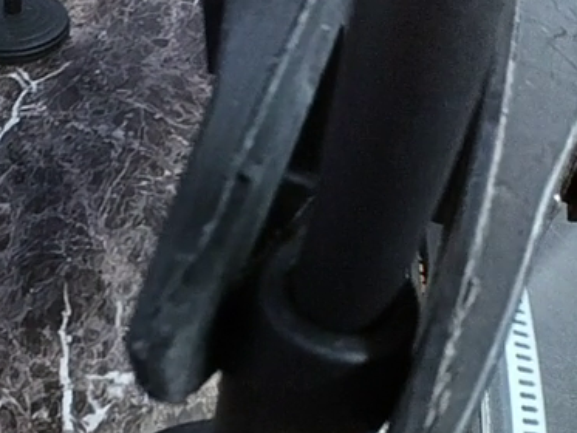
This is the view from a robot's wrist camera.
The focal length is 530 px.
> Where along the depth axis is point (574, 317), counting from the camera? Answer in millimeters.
451
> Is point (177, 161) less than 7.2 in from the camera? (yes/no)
no
